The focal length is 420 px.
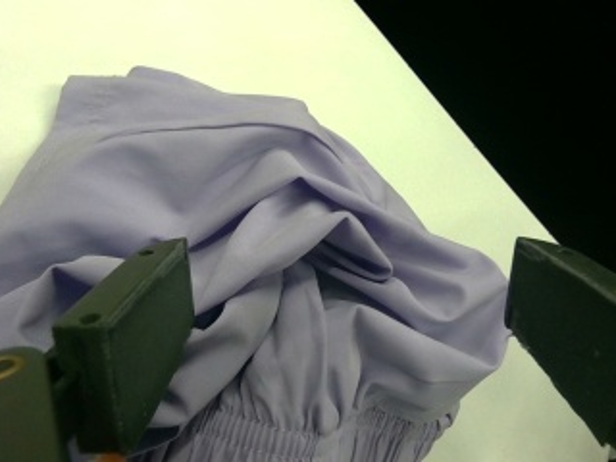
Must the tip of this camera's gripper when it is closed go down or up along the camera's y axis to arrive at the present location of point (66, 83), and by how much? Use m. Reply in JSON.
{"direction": "up", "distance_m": 0.078}

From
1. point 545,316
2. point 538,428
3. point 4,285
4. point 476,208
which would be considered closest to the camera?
point 545,316

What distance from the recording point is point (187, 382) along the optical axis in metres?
0.09

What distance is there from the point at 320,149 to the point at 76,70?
166mm

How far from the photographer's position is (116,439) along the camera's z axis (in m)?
0.06

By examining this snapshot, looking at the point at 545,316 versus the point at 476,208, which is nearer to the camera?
the point at 545,316

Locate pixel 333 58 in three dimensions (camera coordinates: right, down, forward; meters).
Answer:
(0.025, -0.167, 0.403)

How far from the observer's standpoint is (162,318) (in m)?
0.08

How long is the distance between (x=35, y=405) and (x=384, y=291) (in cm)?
10.2

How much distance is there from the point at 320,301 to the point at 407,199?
0.743ft

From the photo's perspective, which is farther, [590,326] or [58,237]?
[58,237]

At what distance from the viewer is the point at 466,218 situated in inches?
14.57

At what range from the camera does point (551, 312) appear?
0.08 metres

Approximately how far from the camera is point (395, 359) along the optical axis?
0.422 ft

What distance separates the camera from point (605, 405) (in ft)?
0.22

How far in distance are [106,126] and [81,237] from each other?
0.11 meters

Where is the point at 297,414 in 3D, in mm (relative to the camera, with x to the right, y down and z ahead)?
(-3, 49, 112)

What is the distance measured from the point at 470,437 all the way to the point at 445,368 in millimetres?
140

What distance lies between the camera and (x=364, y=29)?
1.591 ft

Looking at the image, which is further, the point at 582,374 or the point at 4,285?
the point at 4,285

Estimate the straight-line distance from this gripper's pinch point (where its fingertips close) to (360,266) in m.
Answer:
0.02

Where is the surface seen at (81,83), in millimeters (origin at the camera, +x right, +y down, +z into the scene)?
(-111, -72, 205)

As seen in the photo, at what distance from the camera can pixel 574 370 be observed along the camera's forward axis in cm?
7.6

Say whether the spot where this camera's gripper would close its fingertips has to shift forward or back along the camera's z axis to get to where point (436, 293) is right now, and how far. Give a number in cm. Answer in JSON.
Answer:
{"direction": "forward", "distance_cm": 2.8}

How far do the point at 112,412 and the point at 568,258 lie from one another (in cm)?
8.7

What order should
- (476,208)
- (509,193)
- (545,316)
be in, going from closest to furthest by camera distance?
(545,316) < (476,208) < (509,193)

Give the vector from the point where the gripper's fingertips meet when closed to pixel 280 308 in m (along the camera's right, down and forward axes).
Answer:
(-0.021, 0.016, 0.011)
